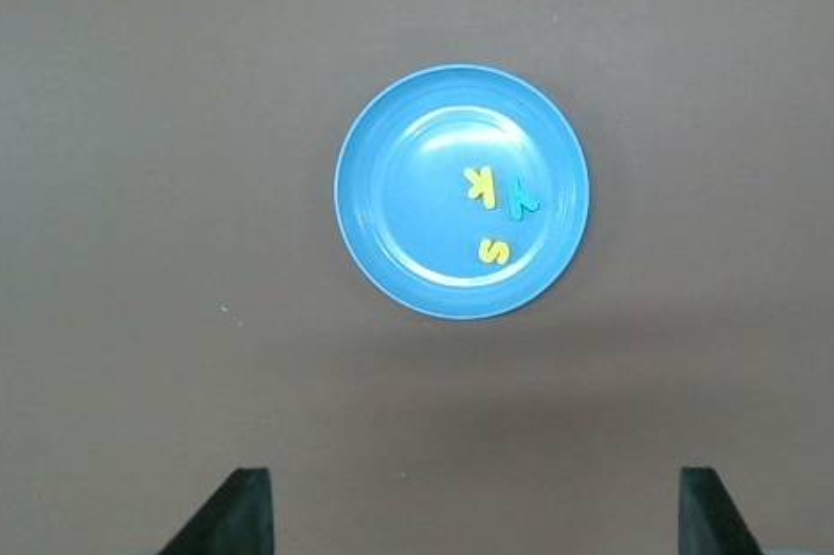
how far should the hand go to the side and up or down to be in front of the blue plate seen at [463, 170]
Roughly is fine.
left 4 cm / up 7 cm
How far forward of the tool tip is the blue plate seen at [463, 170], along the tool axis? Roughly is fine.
39 cm
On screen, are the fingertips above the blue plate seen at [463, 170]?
no
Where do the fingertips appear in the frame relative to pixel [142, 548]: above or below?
above
